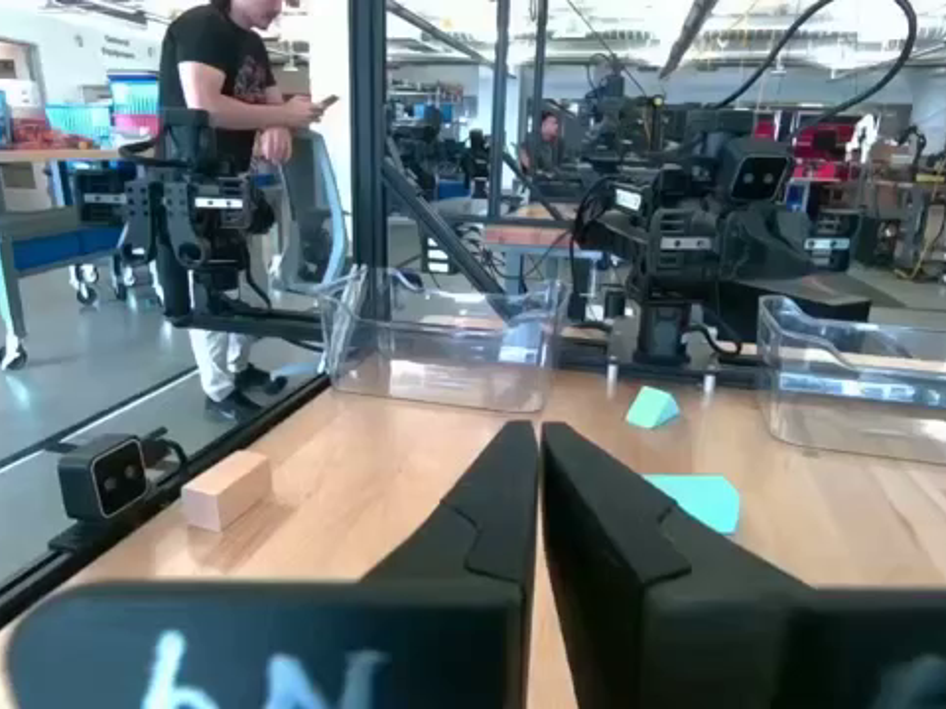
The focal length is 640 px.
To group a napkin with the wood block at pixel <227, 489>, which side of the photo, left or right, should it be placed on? Left.
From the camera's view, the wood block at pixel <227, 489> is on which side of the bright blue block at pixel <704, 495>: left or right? Left.
